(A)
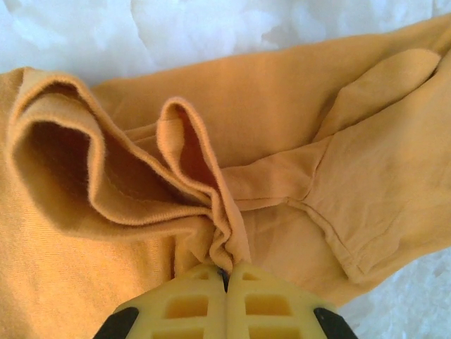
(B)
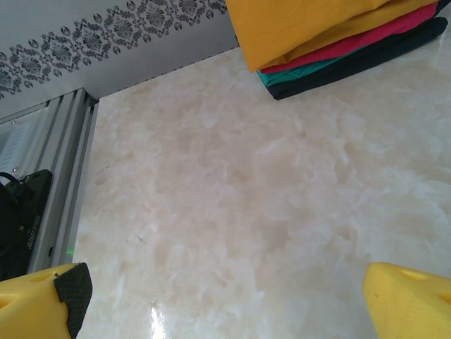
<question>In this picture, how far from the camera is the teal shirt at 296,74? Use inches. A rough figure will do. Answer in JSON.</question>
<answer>{"result_in": 13}</answer>
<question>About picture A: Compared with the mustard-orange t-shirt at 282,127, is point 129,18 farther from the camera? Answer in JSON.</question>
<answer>{"result": false}</answer>
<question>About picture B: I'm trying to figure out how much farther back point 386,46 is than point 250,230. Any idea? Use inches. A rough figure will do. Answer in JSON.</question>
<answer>{"result_in": 3}</answer>
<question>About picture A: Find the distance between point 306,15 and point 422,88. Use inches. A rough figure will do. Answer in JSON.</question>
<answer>{"result_in": 3}</answer>
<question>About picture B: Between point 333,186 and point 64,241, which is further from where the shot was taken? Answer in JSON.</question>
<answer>{"result": "point 64,241"}</answer>
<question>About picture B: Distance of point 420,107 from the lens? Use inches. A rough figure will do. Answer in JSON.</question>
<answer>{"result_in": 11}</answer>
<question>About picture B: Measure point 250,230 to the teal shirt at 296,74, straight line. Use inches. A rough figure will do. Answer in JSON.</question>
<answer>{"result_in": 8}</answer>
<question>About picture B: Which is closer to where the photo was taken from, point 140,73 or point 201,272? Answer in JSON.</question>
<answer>{"result": "point 201,272"}</answer>
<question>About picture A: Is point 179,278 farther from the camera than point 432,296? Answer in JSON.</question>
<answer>{"result": false}</answer>
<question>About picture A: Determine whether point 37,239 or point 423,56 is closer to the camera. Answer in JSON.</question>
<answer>{"result": "point 37,239"}</answer>
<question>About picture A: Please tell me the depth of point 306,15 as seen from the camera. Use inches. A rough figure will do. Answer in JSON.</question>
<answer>{"result_in": 6}</answer>
